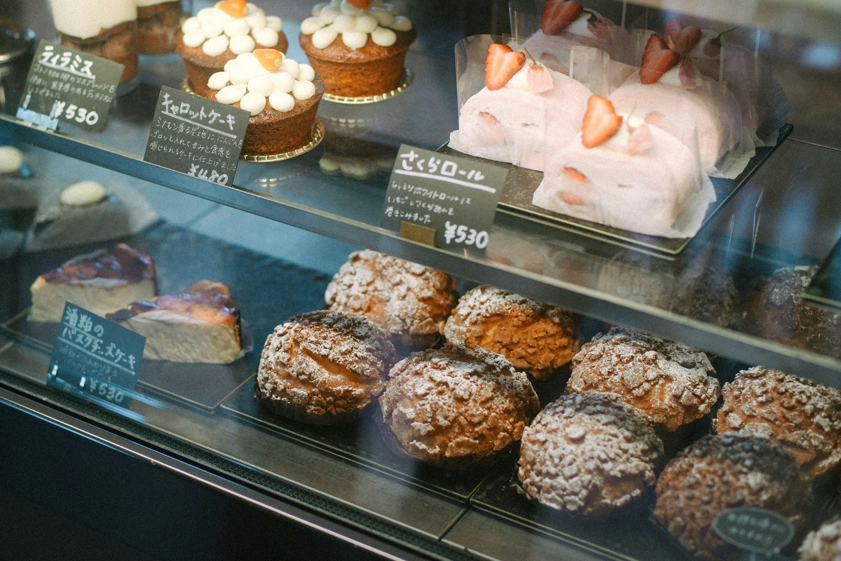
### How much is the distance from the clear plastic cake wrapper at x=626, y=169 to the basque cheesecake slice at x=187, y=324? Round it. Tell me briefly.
It's about 32cm.

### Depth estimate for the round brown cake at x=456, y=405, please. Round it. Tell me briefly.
79cm from the camera.

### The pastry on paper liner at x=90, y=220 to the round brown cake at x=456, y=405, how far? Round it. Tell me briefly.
About 38cm, straight-line.

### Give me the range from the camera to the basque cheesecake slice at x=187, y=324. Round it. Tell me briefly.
It's roughly 90cm from the lens.

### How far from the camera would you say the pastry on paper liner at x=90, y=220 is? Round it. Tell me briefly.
105cm from the camera.

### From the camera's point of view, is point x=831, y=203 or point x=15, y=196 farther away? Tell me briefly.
The more distant is point x=15, y=196.

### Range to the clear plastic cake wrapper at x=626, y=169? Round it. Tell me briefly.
About 72cm.

